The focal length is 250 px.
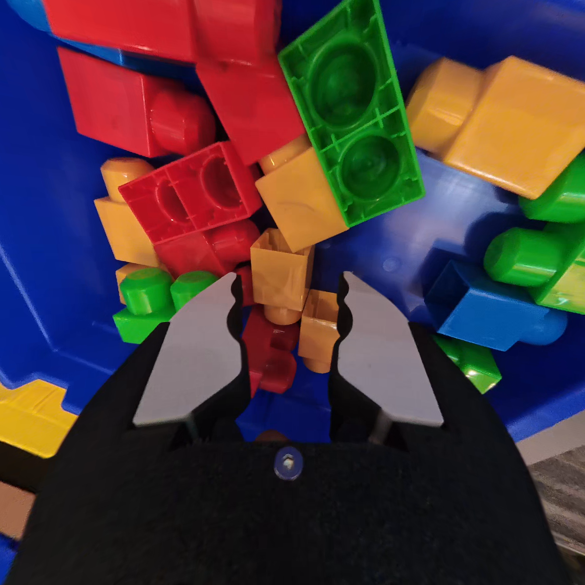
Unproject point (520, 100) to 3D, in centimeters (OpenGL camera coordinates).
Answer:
(7.3, 6.1, -7.8)

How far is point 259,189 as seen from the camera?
0.368ft

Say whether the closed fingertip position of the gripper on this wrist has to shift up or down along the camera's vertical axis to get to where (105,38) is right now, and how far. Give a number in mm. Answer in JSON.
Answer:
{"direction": "up", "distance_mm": 59}

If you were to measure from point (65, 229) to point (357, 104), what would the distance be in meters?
0.162

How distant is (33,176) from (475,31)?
18.1 centimetres

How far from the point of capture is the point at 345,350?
0.260ft

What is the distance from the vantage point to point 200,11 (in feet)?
0.207

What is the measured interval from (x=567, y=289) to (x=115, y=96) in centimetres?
21.1

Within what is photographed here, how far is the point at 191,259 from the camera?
145 millimetres

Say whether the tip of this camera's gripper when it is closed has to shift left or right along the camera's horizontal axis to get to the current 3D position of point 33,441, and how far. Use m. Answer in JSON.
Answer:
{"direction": "left", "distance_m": 0.239}

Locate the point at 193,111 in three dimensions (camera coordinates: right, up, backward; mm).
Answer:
(-44, 81, -109)

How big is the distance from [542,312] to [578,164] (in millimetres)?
63

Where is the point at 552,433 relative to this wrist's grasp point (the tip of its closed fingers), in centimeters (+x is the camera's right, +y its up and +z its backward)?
(21.7, -12.7, -6.1)

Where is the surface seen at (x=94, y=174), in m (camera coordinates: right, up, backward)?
(-0.110, 0.065, -0.136)

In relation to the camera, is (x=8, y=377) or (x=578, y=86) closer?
(x=578, y=86)

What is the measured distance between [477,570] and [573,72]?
0.136 m

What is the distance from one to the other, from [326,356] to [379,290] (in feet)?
0.186

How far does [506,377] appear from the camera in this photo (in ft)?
0.485

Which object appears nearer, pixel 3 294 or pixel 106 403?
pixel 106 403

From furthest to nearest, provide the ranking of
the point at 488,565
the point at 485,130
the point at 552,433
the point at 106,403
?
the point at 552,433 → the point at 485,130 → the point at 106,403 → the point at 488,565

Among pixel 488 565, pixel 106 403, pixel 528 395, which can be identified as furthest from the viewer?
pixel 528 395

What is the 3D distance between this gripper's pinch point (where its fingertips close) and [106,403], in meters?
0.100

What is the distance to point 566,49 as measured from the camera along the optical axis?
7.1 centimetres

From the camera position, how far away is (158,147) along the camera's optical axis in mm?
119

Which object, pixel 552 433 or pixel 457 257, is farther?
pixel 552 433

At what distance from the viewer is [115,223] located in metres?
0.143

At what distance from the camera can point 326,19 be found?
73 millimetres
